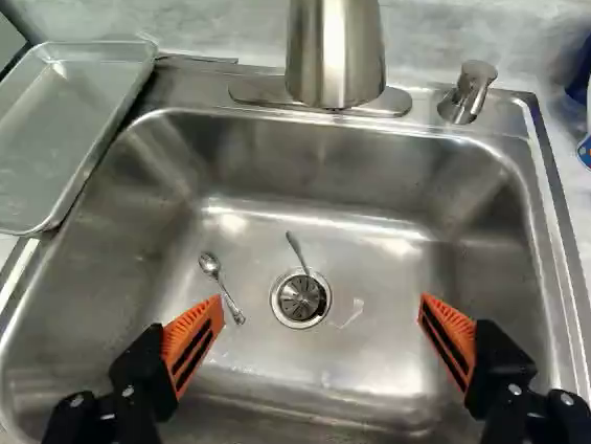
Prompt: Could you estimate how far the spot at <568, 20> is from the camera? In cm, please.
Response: 28.3

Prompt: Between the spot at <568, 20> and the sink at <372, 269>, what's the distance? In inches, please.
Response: 17.0

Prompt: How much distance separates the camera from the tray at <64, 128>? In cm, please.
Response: 38.6

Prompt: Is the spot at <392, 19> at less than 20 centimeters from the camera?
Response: no

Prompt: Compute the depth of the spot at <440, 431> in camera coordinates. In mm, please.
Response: 293

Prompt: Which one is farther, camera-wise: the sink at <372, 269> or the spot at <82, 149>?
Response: sink at <372, 269>

